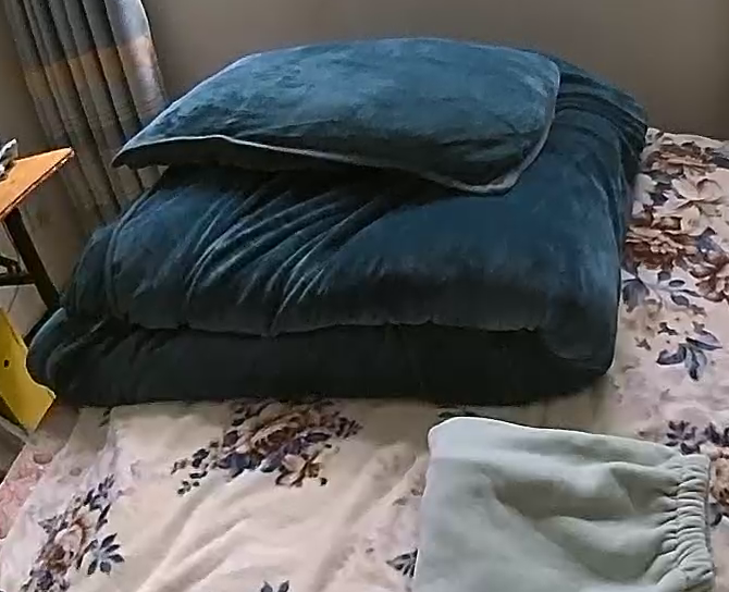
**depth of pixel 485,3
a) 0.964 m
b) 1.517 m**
b)

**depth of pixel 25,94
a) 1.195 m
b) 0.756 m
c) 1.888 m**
c)

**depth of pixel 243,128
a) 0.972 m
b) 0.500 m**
a)

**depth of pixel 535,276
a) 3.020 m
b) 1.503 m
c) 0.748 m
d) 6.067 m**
c)

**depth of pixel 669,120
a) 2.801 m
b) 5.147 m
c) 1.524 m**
c)

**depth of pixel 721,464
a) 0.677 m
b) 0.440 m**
a)

